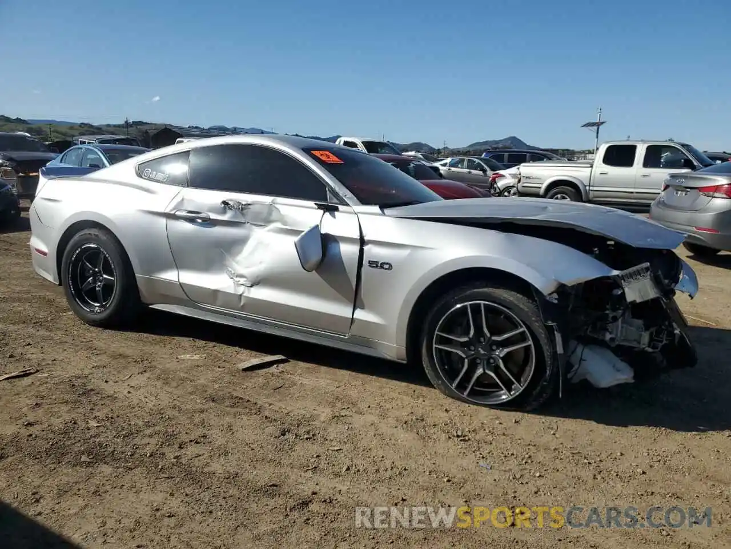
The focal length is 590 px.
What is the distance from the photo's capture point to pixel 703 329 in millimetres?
5027

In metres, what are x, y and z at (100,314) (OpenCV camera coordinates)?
(-2.09, 0.31, 4.64)

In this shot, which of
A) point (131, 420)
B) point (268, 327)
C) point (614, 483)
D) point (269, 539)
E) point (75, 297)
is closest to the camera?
point (269, 539)

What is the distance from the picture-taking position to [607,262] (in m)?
3.46

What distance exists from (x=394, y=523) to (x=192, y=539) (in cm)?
80

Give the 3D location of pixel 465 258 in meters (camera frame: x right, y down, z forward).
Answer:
(0.56, -0.09, 3.34)

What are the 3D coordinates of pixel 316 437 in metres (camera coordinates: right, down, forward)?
(-0.26, 0.86, 3.10)

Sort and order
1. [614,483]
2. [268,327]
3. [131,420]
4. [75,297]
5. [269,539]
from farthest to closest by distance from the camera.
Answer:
[75,297] > [268,327] > [131,420] > [614,483] > [269,539]

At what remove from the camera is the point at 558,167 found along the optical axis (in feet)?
45.3

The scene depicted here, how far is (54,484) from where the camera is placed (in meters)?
2.63

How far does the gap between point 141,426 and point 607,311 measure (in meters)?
2.66

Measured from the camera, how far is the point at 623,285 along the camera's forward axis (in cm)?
322

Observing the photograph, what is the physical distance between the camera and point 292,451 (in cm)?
297

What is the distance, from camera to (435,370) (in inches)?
138

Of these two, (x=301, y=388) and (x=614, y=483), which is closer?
(x=614, y=483)

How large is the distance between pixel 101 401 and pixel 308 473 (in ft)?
4.85

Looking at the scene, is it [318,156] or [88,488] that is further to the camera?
[318,156]

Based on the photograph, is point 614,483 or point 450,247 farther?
point 450,247

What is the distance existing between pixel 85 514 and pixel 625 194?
1321 cm

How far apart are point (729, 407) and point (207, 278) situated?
346 cm

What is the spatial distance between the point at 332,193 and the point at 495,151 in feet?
69.7

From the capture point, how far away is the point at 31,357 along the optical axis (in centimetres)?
411

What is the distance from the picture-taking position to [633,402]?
3.57 m
